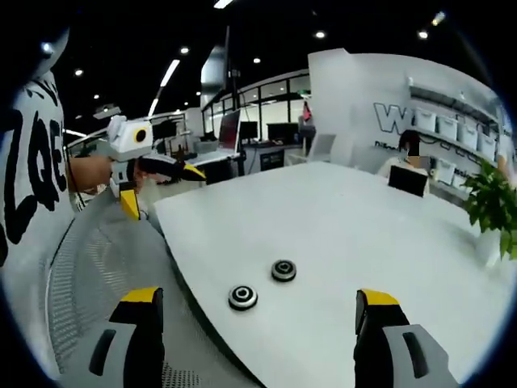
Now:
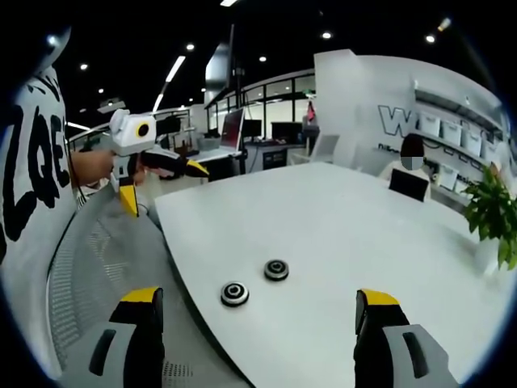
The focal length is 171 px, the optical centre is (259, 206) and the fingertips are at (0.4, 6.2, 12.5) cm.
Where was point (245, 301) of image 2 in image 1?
[254, 304]
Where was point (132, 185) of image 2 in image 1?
[132, 189]
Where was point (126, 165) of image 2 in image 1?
[125, 170]
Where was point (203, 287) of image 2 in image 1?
[209, 291]
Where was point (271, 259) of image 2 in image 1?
[278, 259]
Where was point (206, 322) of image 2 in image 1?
[214, 326]
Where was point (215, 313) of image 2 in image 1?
[223, 317]
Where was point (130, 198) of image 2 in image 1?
[131, 202]
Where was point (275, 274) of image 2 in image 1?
[282, 275]
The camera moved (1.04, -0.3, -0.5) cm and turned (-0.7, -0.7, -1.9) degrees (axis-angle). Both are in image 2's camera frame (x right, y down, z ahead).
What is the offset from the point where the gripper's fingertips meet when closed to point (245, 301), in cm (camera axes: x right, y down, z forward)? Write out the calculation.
Match in image 1: (254, 304)
Lens distortion: too large to triangulate
Depth ~ 22.7 cm
Right of the camera ~ -2.1 cm
Down from the camera ~ 14.2 cm
Offset = (right, down, depth) - fingertips = (-2.1, 14.2, 22.7) - (0.4, 6.2, 12.5) = (-2.5, 8.0, 10.2) cm
If I closed now, would that point be between the fingertips? no
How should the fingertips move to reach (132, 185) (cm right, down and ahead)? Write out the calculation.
Match in image 1: (132, 189)
Lens distortion: too large to triangulate
Depth ~ 20.3 cm
Right of the camera ~ -19.1 cm
Down from the camera ~ -3.1 cm
Offset = (right, down, depth) - fingertips = (-19.1, -3.1, 20.3) - (0.4, 6.2, 12.5) = (-19.5, -9.3, 7.8) cm
If I closed now, would that point be between the fingertips? no
